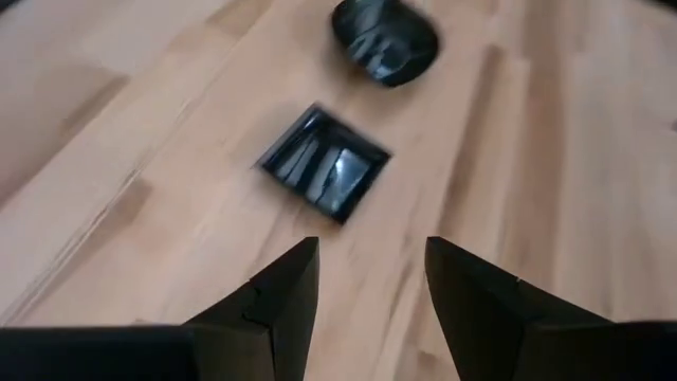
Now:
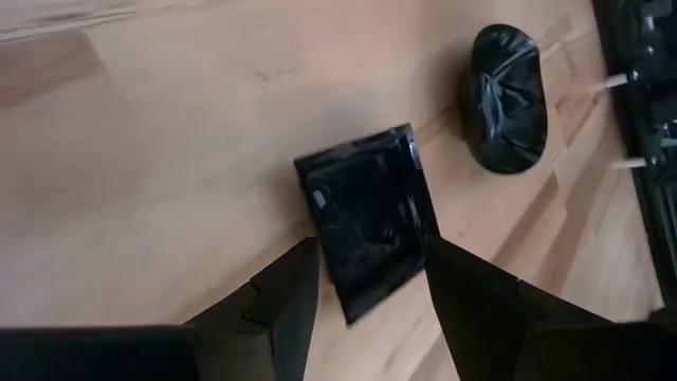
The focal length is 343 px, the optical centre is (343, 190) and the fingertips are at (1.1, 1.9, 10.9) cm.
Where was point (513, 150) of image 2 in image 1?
[411, 63]
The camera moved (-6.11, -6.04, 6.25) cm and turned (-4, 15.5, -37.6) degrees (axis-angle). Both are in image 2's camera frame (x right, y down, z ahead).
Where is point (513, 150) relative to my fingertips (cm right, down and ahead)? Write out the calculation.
In image 1: (411, 63)
Lens distortion: small
With the camera's turn undone = (411, 63) rotated by (4, -15.5, 37.6) degrees = (393, 81)
Disparity in x = 393 - 513 = -120 px
Pixels from centre = 393 - 343 = 50 px
Depth = (focal length * move right - pixels from centre * move ahead) / disparity = (343 * (-6.11) - 50 * 6.25) / (-120) = (-2095.73 - 312.5) / (-120) = -2408.23 / (-120) = 20.1 cm
Right of the camera = (x - centre x) * depth / focal length = (513 - 343) * 20.1 / 343 = 10.0 cm
Down from the camera = (y - centre y) * depth / focal length = (150 - 190) * 20.1 / 343 = -2.3 cm
Offset = (right, down, depth) - fingertips = (10.0, -2.3, 20.1) - (1.1, 1.9, 10.9) = (8.9, -4.2, 9.2) cm
Would the fingertips close on that exact spot? no
